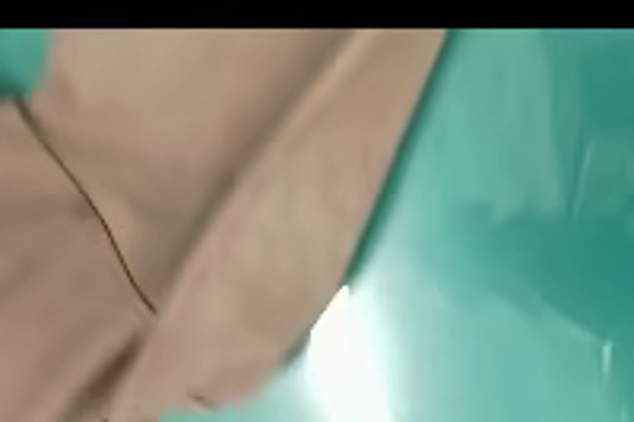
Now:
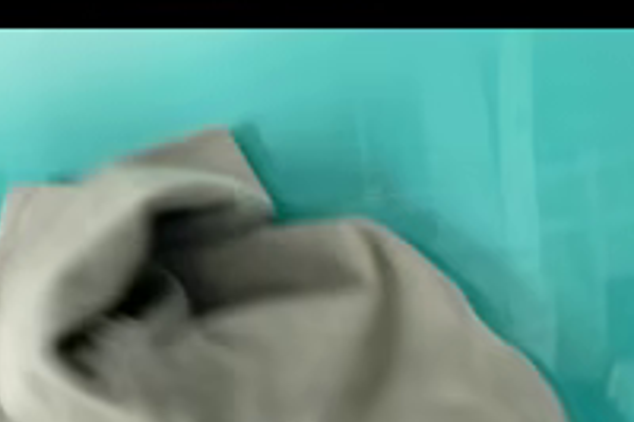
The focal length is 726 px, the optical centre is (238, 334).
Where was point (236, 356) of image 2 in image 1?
out of view
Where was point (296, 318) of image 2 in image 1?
out of view
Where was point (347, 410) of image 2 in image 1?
out of view
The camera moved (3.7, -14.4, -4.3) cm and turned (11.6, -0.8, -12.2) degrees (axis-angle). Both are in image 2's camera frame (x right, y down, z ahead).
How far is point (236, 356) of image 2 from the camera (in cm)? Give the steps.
Match in image 1: out of view, so can't triangulate
Depth by eye: about 27.3 cm
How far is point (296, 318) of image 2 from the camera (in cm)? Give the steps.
Match in image 1: out of view, so can't triangulate
Depth by eye: about 26.8 cm
